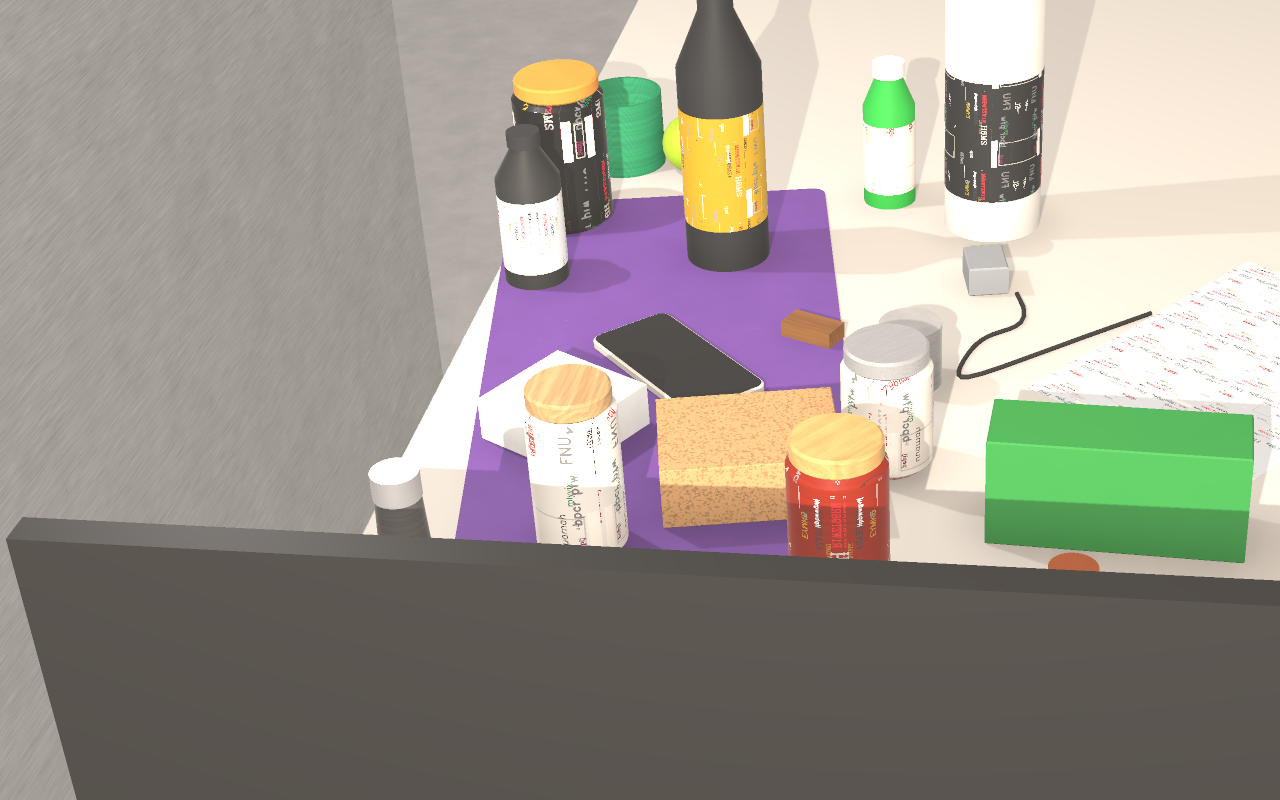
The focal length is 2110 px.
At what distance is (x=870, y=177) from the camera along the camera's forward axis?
200.6 centimetres

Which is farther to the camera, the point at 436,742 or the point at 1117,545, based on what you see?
the point at 1117,545

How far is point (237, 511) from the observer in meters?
2.25

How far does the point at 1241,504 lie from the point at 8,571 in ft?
3.25

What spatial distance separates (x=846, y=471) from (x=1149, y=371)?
0.46 metres

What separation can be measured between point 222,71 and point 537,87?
40.6cm

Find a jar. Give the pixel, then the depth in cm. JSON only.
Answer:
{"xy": [569, 134], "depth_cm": 195.4}

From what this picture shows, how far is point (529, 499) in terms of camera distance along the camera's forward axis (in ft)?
5.33

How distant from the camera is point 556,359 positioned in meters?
1.73

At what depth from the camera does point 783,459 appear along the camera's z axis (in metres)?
1.55

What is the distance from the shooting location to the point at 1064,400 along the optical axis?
1695 millimetres

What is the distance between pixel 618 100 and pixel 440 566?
1.18 m

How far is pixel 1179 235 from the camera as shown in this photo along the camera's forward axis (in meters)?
1.93

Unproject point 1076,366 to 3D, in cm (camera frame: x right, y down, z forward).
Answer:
(35.9, -2.8, 173.9)

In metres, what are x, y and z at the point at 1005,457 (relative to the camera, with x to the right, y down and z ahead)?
(0.258, 0.041, 1.492)

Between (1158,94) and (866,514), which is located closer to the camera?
(866,514)

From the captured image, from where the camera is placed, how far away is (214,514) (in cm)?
219.2
